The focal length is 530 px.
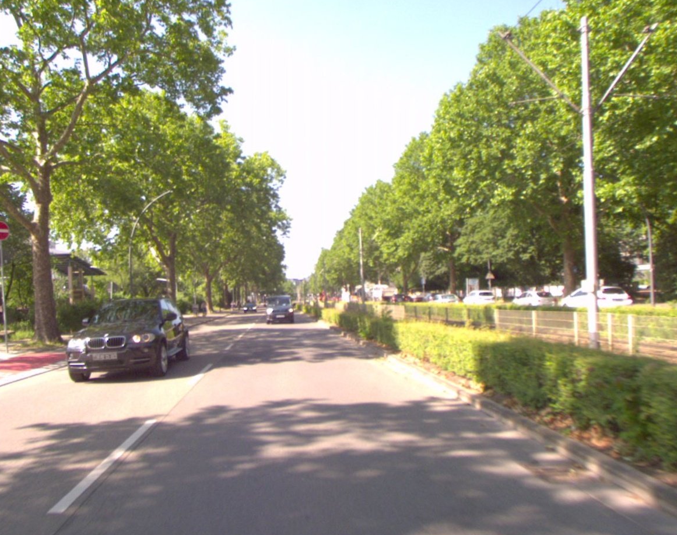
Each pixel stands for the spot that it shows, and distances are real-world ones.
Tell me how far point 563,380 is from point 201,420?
15.0ft

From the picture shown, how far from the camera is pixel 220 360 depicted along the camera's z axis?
14141 mm

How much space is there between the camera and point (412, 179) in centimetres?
6723

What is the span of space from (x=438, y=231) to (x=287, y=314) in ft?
136

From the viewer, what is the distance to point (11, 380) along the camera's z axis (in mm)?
11518

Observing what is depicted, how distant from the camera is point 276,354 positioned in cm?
1542

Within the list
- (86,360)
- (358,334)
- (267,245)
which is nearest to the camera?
(86,360)

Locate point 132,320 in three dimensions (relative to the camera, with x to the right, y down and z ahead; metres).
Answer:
(-5.47, 1.40, 13.32)

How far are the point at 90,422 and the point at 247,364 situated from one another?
6186mm

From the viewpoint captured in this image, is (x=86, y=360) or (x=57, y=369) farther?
(x=57, y=369)

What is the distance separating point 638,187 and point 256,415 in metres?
27.5

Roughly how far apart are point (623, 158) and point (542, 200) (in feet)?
31.8

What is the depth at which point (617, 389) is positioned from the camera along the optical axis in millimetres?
4832

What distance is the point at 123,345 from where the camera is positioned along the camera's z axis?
10.1m

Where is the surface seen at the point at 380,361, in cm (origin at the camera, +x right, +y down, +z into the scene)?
(98, 241, 1361)

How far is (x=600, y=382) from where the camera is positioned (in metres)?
5.09

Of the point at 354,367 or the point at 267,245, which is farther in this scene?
the point at 267,245

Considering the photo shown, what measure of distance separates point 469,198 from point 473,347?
120ft

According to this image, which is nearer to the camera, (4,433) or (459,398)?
(4,433)

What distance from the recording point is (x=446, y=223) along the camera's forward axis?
6235cm

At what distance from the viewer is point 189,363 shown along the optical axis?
13.6 metres

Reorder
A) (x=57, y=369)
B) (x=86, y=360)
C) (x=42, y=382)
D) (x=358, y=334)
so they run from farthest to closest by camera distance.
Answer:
(x=358, y=334) → (x=57, y=369) → (x=42, y=382) → (x=86, y=360)

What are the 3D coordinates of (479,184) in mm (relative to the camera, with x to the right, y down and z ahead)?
(9529, -5708, 39182)
